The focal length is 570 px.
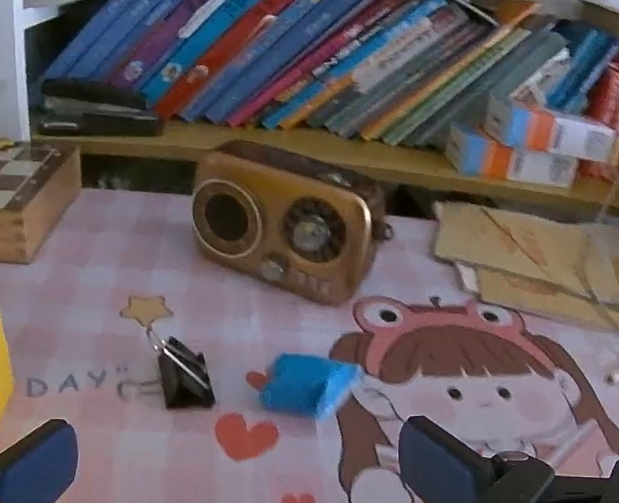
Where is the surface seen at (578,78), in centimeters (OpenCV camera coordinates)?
(31.9, -20.4, 59.6)

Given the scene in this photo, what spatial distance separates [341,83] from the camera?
0.586m

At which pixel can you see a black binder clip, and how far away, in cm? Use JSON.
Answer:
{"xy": [185, 375], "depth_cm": 30.4}

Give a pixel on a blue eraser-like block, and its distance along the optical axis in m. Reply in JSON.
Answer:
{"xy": [307, 382], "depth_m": 0.305}

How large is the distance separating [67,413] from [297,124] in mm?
427

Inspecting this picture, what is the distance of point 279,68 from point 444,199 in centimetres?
22.0

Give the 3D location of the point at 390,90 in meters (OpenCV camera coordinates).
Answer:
(0.090, -0.174, 0.595)

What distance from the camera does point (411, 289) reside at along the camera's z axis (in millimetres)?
446

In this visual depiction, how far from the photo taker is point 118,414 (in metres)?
0.290

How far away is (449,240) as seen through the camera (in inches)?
20.20

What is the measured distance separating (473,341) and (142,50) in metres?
0.424

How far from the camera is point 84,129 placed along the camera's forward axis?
530mm

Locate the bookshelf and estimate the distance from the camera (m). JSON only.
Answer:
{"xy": [315, 43], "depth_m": 0.560}

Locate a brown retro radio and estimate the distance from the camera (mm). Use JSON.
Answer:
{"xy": [284, 228], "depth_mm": 391}

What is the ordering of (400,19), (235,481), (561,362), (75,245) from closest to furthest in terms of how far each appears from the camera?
(235,481), (561,362), (75,245), (400,19)

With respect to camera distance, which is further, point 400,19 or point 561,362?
point 400,19

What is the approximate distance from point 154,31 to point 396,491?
19.08 inches

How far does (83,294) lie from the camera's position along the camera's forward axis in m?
0.377

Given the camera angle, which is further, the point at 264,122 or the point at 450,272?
the point at 264,122

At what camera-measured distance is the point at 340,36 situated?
55.7 centimetres

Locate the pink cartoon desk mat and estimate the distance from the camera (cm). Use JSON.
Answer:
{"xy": [101, 494], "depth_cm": 24.3}

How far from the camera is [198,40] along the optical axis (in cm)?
54.8
